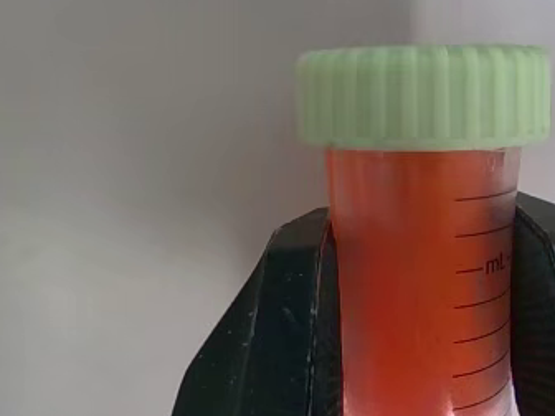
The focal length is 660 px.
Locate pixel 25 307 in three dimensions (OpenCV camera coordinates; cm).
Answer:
(-4.0, 1.6, 11.2)

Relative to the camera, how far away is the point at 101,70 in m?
0.104

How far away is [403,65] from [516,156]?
2.2 centimetres

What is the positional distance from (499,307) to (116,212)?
62 mm

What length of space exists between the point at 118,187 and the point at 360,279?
0.148 feet

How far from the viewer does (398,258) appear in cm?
8.1

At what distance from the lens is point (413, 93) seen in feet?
0.238

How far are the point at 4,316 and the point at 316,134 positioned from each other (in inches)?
2.49

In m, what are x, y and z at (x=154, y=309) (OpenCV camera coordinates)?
(-0.020, 0.017, 0.113)

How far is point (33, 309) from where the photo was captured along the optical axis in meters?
0.112

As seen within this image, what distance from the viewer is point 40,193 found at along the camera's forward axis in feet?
0.356

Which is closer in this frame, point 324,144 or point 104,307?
point 324,144

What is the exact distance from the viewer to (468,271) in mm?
80

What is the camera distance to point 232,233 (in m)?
0.110

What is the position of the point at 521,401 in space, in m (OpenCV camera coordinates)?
(0.032, 0.026, 0.083)

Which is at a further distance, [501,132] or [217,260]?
[217,260]

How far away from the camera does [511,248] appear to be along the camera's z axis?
0.084m

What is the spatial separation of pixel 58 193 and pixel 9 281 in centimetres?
1.6

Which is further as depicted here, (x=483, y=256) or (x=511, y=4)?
(x=511, y=4)

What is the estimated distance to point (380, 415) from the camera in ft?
0.292
